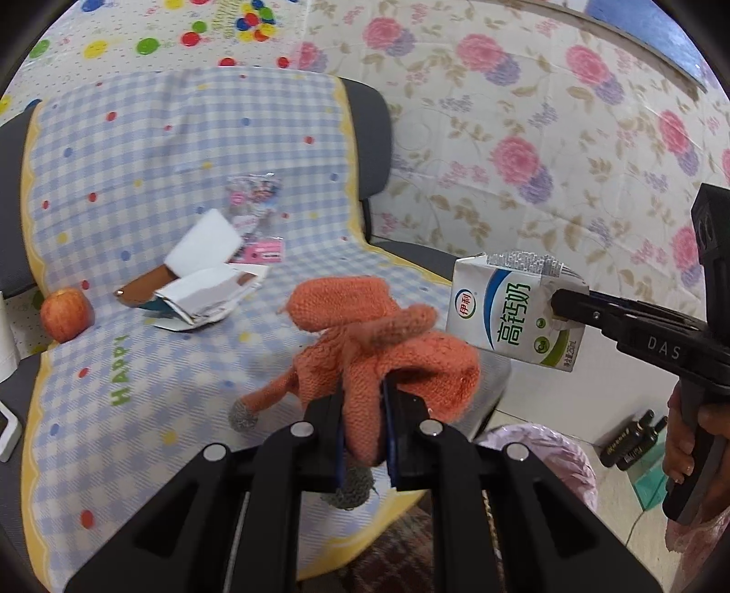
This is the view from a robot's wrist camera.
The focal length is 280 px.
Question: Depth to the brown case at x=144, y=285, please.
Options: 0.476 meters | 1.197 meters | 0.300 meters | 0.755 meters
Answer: 0.300 meters

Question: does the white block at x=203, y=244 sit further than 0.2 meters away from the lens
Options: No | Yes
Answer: Yes

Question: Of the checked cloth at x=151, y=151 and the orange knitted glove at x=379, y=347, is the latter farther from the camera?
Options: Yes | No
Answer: No

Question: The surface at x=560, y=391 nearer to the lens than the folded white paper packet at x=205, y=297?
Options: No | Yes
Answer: No

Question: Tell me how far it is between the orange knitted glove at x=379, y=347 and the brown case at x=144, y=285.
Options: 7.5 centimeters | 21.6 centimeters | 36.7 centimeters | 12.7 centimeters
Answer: 36.7 centimeters

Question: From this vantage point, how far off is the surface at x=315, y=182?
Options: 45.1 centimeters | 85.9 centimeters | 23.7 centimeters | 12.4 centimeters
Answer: 45.1 centimeters

